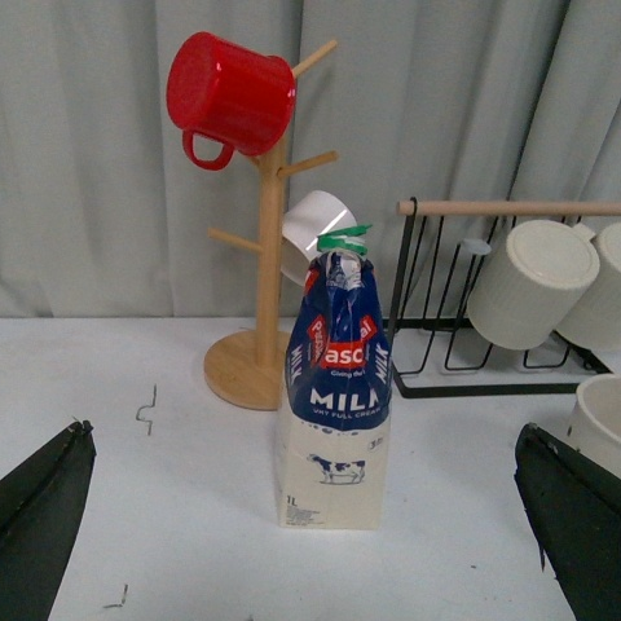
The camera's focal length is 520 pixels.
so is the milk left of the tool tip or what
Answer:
No
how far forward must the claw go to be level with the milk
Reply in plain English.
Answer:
Roughly 16.2 cm ahead of the tips.
